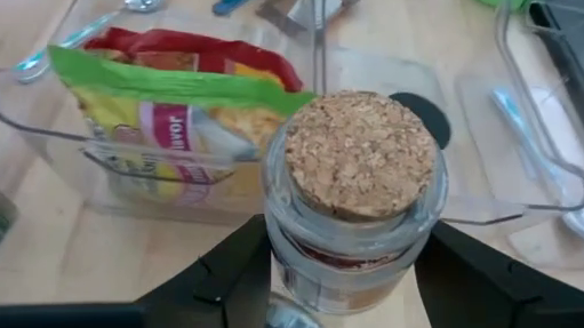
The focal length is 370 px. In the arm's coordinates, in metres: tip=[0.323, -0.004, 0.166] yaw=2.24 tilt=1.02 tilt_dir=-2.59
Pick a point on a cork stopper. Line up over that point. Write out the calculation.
Cork stopper: at (360, 164)
Spot straight below the gripper: (340, 229)
Gap right in the picture ≈ -0.008 m (measured parallel to the ground, though from here the point appears right of the landing spot)
Gap up in the picture ≈ -0.009 m (measured parallel to the ground, though from here the point appears above the landing spot)
Picture right, in the arm's axes = (cos(yaw), sin(yaw)) = (cos(2.24), sin(2.24)) = (-0.620, 0.784)
Picture up, in the arm's axes = (-sin(yaw), cos(yaw)) = (-0.784, -0.620)
Move = gap right × picture right + gap up × picture up = -0.008 × (-0.620, 0.784) + (-0.009) × (-0.784, -0.620) = (0.012, -0.001) m
New position = tip + move = (0.323, -0.004) + (0.012, -0.001) = (0.335, -0.005) m
Length of the move = √(0.012² + (-0.001)²) = 0.012 m
Lined up before moving (within 0.02 m)? 0.012 < 0.02, so yes
